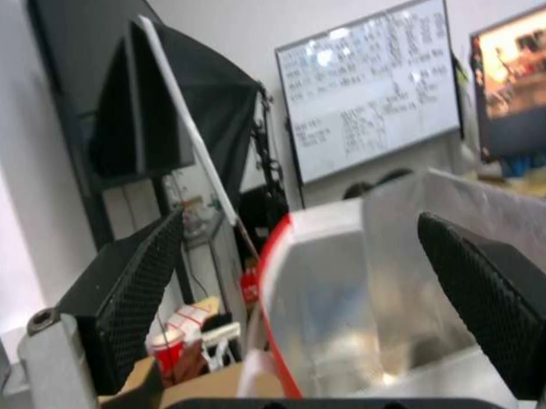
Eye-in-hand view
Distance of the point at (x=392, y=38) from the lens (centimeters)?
220 centimeters
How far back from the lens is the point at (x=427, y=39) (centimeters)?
218 centimeters
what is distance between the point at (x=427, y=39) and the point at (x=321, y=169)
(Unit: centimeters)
111 centimeters
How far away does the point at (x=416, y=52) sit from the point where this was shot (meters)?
2.20 meters
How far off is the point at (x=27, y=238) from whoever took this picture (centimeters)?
67 centimeters
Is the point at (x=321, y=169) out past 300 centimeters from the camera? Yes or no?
no
